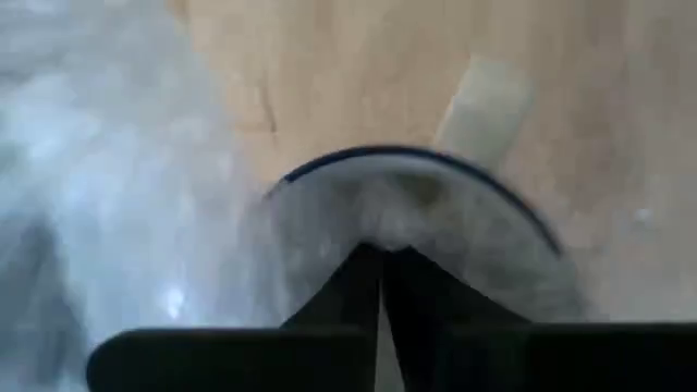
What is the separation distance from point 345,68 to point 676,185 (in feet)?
0.512

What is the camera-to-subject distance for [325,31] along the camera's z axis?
7.27 inches

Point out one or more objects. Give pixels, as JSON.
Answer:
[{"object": "mug", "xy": [414, 207]}]

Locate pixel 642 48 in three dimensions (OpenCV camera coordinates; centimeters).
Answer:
(12.2, -6.2, 14.6)

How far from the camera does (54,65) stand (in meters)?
0.221

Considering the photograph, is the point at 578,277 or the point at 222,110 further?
the point at 222,110

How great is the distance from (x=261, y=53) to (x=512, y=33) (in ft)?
0.419

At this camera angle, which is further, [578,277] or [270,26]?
[270,26]

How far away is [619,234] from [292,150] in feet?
0.529

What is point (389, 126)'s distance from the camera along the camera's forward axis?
0.589 feet

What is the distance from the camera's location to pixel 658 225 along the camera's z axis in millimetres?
150

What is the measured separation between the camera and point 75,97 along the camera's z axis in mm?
220

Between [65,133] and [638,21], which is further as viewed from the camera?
[65,133]

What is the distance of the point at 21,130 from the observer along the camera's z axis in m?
0.223

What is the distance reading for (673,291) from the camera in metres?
0.150

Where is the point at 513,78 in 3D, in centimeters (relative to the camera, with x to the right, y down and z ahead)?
(7.6, -5.4, 16.1)

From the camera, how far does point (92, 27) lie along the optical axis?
0.219m

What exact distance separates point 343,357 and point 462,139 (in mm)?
152
